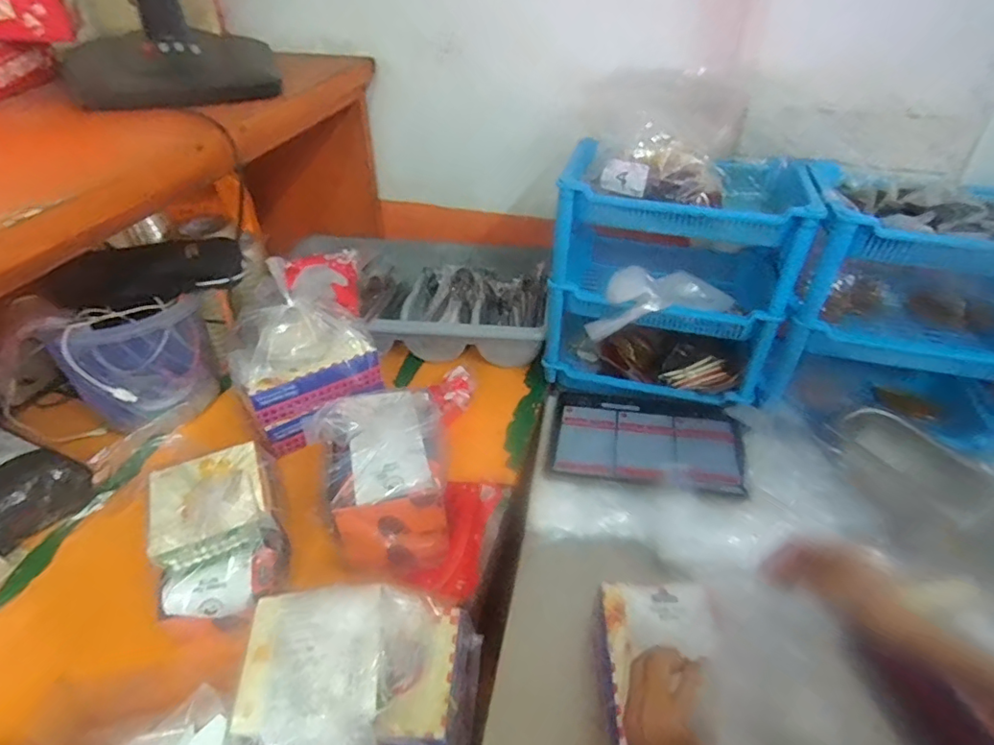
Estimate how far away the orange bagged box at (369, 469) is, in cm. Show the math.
Edge pixels: (380, 391), (379, 571)
Actual size ~ 20.9 cm
Apparent size = sqrt((380 - 379)**2 + (571 - 391)**2) = 180 px
Focal length ~ 560 px
Distance = focal length * actual size / apparent size = 560 * 20.9 / 180 = 65.0 cm
